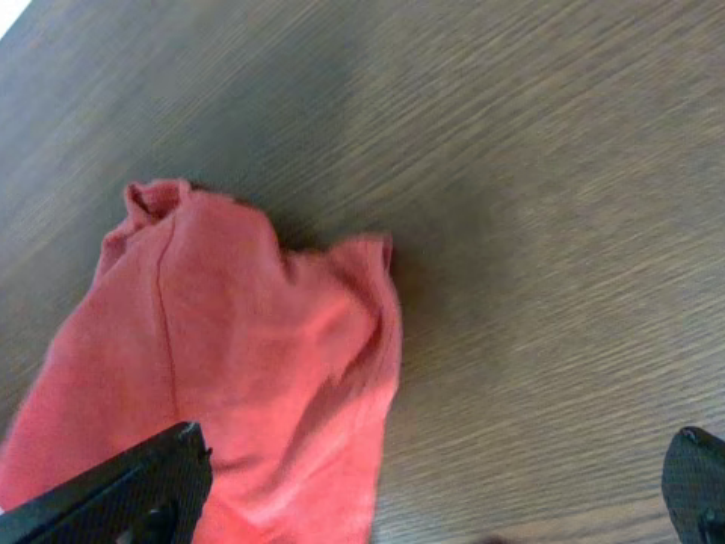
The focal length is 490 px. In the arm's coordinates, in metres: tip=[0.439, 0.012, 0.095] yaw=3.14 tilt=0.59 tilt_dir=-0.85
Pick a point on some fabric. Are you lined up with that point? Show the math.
Fabric: pixel (231, 333)
Spot straight below the gripper: (545, 361)
Gap right in the image ≈ -0.132 m
Gap up in the image ≈ 0.006 m
Image right, in the arm's axes = (cos(yaw), sin(yaw)) = (cos(3.14), sin(3.14)) = (-1.000, 0.002)
Image up, in the arm's axes = (-sin(yaw), cos(yaw)) = (-0.002, -1.000)
Move = gap right * image right + gap up * image up = -0.132 * (-1.000, 0.002) + 0.006 * (-0.002, -1.000) = (0.132, -0.006) m
New position = tip + move = (0.439, 0.012) + (0.132, -0.006) = (0.571, 0.006) m
Length of the move = sqrt(0.132^2 + (-0.006)^2) = 0.132 m
Lined up (within 0.02 m)? 0.132 >= 0.02, so no
